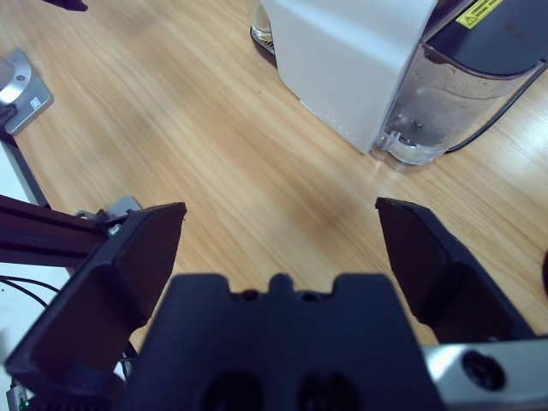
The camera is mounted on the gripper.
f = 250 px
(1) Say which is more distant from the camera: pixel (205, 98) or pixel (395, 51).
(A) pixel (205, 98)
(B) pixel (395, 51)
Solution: (A) pixel (205, 98)
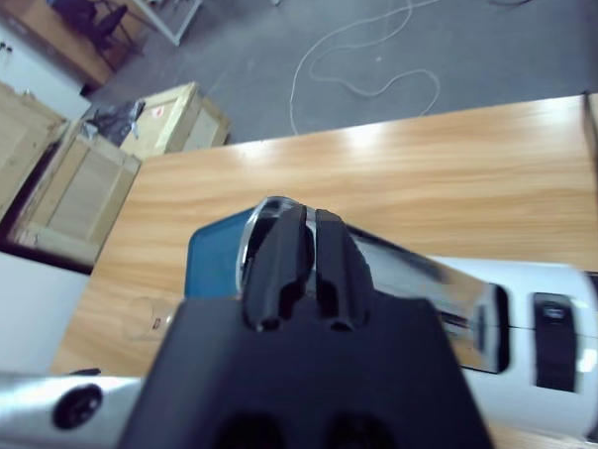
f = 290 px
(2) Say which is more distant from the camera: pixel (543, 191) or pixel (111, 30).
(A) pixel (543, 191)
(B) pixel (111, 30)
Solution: (B) pixel (111, 30)
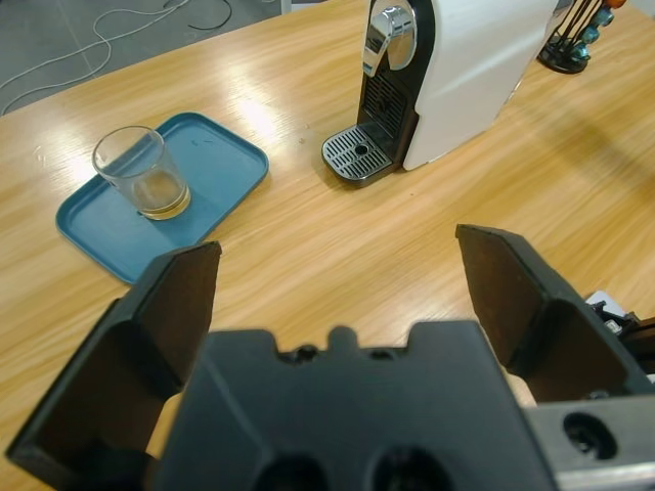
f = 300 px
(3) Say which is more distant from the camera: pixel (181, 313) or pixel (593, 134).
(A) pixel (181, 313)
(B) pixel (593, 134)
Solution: (B) pixel (593, 134)
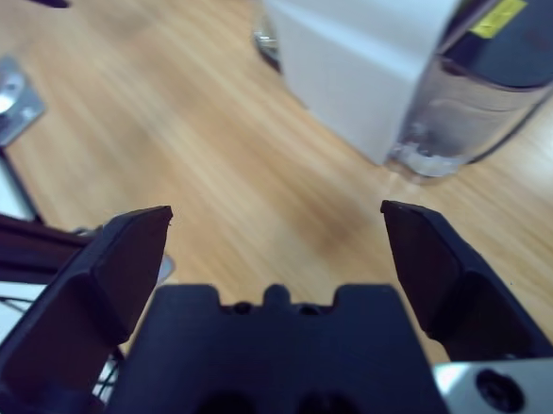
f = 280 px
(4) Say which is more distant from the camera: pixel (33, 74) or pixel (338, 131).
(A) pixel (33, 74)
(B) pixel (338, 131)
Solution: (A) pixel (33, 74)
